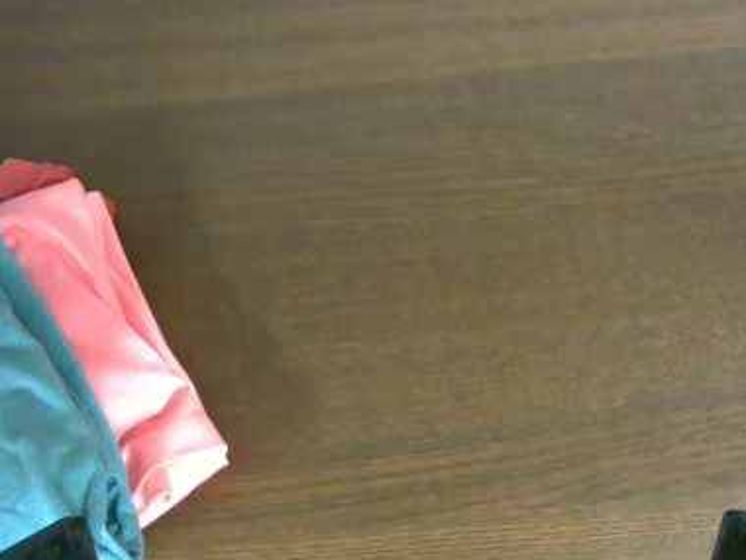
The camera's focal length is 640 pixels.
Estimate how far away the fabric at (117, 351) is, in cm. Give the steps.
Physical size ≈ 17.0 cm
Edges: (39, 191), (188, 494)
Size in pixels = sqrt((188 - 39)^2 + (494 - 191)^2) = 338 px
Depth = focal length * physical size / size in pixels = 640 * 17.0 / 338 = 32.2 cm
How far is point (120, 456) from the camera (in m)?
0.275
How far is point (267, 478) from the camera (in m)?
0.333
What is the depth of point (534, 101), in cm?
40.6
